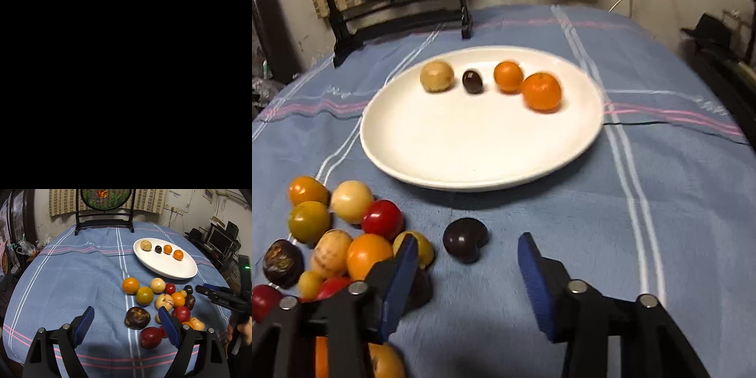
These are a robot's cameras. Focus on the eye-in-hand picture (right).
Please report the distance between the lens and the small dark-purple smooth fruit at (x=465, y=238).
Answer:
About 15.9cm.
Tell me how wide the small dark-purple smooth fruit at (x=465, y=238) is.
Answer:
About 2.7cm.
